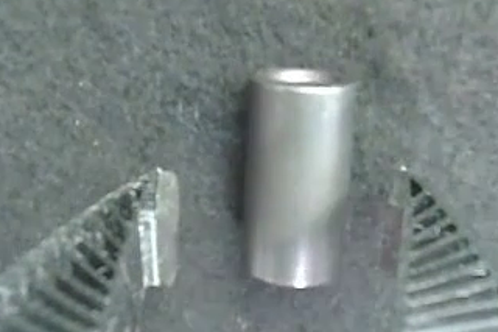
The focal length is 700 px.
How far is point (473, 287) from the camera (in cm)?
9.7
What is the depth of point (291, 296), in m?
0.148
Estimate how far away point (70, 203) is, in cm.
14.9
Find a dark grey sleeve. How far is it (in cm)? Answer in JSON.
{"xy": [298, 176], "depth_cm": 12.8}
